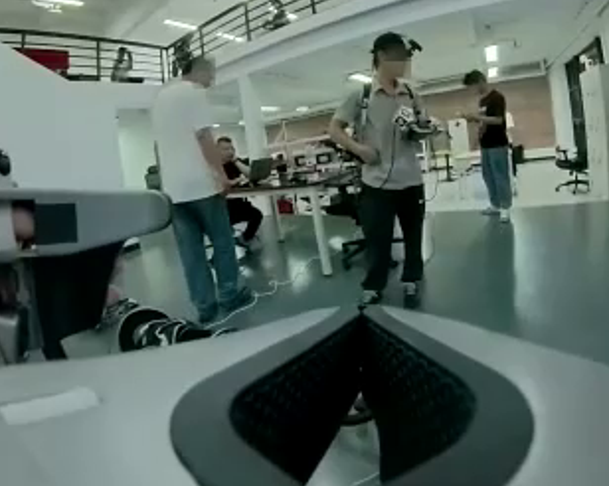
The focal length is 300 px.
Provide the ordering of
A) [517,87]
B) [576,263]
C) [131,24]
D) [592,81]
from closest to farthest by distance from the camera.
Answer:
[576,263]
[592,81]
[517,87]
[131,24]

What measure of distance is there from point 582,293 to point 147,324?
6.823ft

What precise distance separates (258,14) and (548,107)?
235.49 inches

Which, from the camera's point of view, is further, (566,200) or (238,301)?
(566,200)

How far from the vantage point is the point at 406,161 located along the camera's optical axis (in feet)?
4.955

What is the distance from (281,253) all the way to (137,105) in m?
4.301

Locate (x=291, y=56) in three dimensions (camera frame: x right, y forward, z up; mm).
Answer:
(-258, 3459, 2419)

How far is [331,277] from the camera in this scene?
7.431ft

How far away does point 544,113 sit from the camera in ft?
14.661

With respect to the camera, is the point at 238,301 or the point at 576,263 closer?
the point at 576,263

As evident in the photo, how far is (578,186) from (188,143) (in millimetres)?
4984

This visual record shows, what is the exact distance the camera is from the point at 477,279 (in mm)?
1724

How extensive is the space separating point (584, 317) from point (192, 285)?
2245mm

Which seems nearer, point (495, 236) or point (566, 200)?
point (495, 236)

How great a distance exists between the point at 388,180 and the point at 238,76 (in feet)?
12.025

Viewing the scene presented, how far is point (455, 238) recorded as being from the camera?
245.3cm

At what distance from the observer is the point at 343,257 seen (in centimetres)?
237.4

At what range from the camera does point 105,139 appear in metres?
3.547

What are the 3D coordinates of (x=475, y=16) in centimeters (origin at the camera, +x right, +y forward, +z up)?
(184.1, 230.5, 246.0)

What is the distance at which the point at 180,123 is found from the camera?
1764 millimetres

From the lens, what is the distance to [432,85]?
19.178ft

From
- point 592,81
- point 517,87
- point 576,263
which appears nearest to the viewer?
point 576,263

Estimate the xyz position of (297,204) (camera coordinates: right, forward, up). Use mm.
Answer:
(-127, 5097, 643)
